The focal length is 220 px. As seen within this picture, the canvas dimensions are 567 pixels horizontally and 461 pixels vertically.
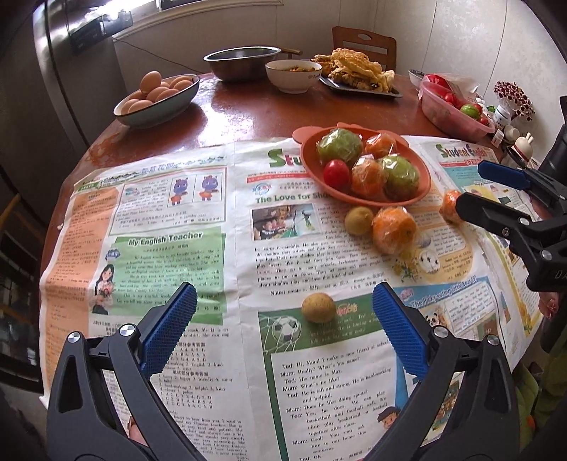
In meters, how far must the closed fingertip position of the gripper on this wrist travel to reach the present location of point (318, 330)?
0.05

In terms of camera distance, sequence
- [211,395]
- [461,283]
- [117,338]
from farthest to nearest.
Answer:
1. [461,283]
2. [211,395]
3. [117,338]

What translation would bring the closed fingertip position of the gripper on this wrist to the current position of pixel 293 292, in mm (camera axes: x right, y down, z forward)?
(8, 16, 34)

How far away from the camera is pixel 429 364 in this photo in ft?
0.17

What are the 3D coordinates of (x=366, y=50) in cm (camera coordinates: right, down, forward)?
(44.9, -95.5, 83.8)

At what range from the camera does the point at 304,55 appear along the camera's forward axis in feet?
3.24

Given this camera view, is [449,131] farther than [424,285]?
Yes

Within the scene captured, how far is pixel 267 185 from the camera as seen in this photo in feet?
0.74

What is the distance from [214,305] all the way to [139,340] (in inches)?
3.75

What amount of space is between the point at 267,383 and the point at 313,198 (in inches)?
6.76

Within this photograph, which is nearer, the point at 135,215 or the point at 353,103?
the point at 135,215

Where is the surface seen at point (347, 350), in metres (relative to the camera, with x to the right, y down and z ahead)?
(0.047, 0.091, 0.138)

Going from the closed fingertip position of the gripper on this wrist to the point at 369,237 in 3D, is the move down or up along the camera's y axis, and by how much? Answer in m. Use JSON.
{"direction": "up", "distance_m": 0.025}

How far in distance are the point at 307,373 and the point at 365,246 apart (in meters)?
0.12

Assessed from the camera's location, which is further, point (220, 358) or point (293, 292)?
point (293, 292)

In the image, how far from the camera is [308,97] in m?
0.38

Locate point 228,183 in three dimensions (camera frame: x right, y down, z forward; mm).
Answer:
(-59, -47, 229)

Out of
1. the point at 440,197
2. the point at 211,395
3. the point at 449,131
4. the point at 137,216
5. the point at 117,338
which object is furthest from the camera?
the point at 449,131

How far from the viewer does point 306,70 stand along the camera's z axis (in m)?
0.39

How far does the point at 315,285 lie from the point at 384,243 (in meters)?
0.07

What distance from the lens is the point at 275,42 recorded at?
887 mm

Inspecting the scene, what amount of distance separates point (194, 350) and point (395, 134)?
0.34 m

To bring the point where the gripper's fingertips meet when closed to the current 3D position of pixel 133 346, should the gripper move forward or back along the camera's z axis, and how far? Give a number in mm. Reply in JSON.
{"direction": "back", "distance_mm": 73}

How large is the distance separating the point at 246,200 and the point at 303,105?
24.6 cm

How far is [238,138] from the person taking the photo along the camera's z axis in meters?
0.28

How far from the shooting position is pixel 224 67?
375 mm

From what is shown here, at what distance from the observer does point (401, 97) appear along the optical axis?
16.88 inches
